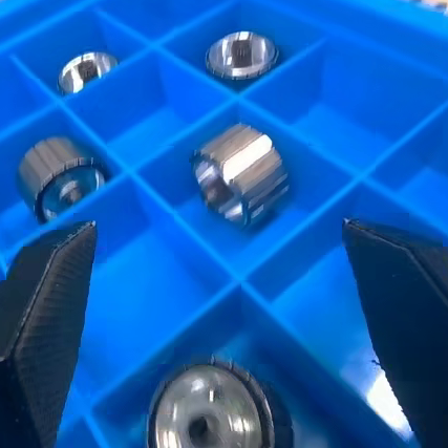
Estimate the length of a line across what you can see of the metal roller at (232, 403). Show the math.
Actual size ≈ 3.3 cm
Opposite edges: (153, 403), (277, 403)
Size in the image = 277 - 153 = 124 px
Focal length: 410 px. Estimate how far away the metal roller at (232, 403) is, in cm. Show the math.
Distance = focal length × actual size / size in the image = 410 × 3.3 / 124 = 10.9 cm
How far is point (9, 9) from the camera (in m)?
0.199
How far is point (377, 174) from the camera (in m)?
0.135
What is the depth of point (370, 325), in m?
0.090
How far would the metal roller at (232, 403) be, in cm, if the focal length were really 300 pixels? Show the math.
Distance = focal length × actual size / size in the image = 300 × 3.3 / 124 = 8.0 cm
